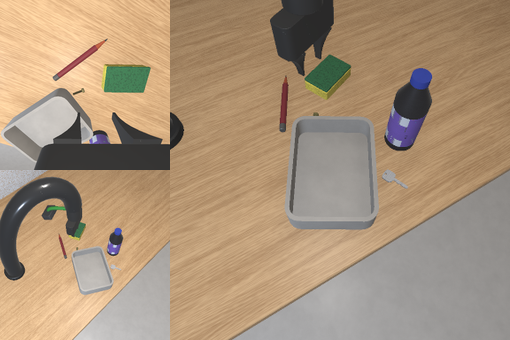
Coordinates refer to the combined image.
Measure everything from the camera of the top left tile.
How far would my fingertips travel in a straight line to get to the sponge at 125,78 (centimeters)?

approx. 12.0 cm

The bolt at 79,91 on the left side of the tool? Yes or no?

yes

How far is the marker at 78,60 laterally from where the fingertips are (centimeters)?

left 2.4 cm

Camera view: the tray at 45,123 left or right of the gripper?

left

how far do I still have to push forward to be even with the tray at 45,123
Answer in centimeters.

approx. 11.7 cm

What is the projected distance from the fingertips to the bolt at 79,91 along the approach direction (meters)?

approx. 0.111 m

